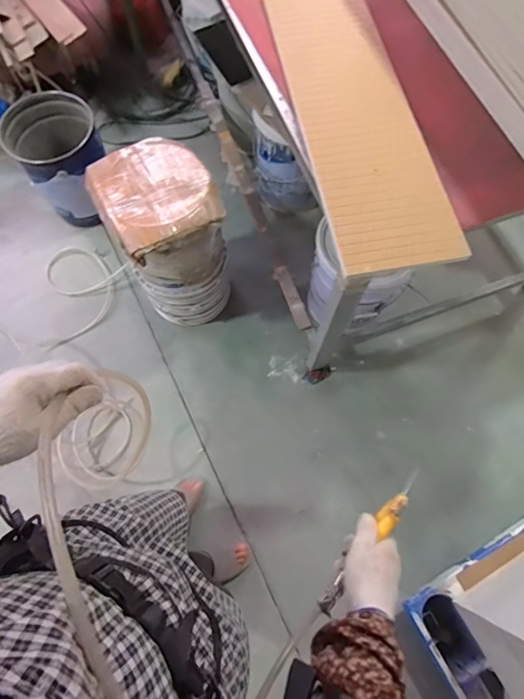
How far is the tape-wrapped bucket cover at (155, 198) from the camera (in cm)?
98.0
